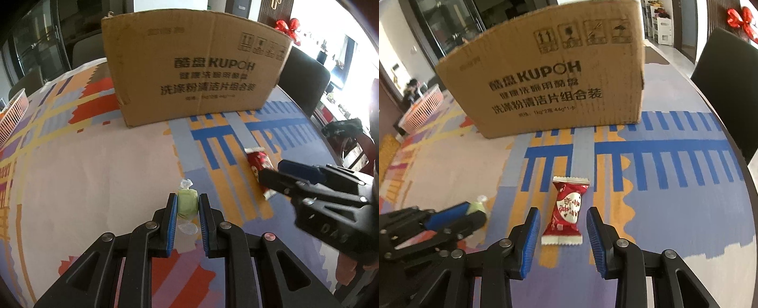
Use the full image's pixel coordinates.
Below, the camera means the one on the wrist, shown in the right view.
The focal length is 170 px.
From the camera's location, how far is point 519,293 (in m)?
0.11

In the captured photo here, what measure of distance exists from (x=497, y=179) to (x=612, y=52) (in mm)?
190

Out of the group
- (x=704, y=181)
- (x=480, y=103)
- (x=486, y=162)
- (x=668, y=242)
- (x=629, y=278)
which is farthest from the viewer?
(x=486, y=162)

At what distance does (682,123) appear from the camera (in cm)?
18.4

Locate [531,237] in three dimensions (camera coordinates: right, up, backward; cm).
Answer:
(-2.1, -4.7, -8.5)

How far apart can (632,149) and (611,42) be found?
11.5 centimetres

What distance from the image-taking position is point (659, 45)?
7.754 feet

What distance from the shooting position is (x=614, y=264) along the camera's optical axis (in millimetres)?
63

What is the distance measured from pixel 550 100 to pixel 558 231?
0.14m

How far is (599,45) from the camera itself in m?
0.12

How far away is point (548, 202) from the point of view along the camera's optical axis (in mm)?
161

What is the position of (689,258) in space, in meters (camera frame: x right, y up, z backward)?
(0.107, -0.087, -0.093)

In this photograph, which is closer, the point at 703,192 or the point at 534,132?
the point at 703,192

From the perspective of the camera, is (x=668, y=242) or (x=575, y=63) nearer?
(x=668, y=242)

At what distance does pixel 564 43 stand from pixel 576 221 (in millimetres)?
156

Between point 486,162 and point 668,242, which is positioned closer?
point 668,242

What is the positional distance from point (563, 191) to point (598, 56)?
5.00 inches

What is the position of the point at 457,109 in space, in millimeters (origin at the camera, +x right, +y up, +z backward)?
(-324, 140, -397)

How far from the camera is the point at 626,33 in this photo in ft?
0.35

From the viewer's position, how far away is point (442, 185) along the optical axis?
0.21m

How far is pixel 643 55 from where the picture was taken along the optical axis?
4.91 inches

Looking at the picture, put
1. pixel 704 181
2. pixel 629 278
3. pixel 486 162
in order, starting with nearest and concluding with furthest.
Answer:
1. pixel 629 278
2. pixel 704 181
3. pixel 486 162

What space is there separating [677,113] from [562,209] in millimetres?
204
